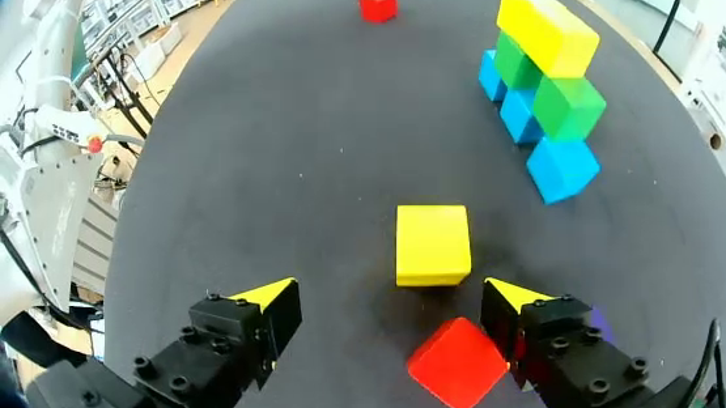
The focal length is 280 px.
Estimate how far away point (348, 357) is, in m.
0.110
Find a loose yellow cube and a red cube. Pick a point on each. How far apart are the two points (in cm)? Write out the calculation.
Loose yellow cube: at (434, 245), depth: about 10.8 cm
Red cube: at (455, 362), depth: about 8.4 cm
Offset in the image plane: about 4.1 cm
Depth offset = 10.8 - 8.4 = 2.4 cm
Distance = sqrt(offset in the image plane^2 + depth offset^2) = sqrt(4.1^2 + 2.4^2) = 4.8 cm
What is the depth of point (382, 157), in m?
0.168
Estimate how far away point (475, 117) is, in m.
0.187
